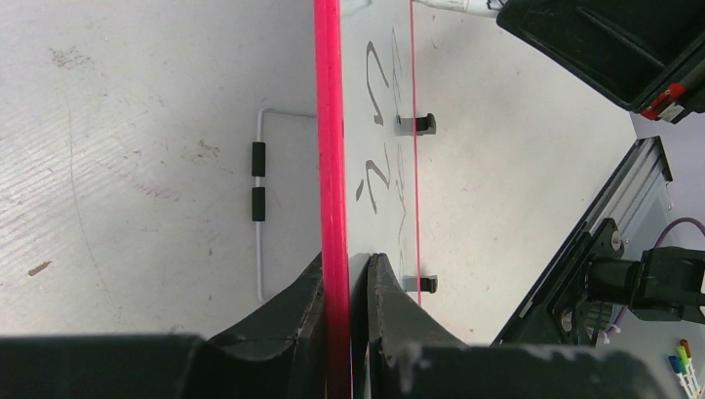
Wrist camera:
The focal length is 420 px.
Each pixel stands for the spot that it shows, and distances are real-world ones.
The Euclidean distance from the spot at column 653, row 125 to the spot at column 19, row 320 measures 85.7 centimetres.
The spot at column 653, row 125 has a depth from the camera of 69.3 centimetres.
The spot at column 13, row 68 appears at a camera distance of 25.3 centimetres.
The range from the camera to the spot at column 596, row 333 is 58.9 centimetres.
The z-distance from the camera to the spot at column 19, row 320 is 25.2 centimetres.
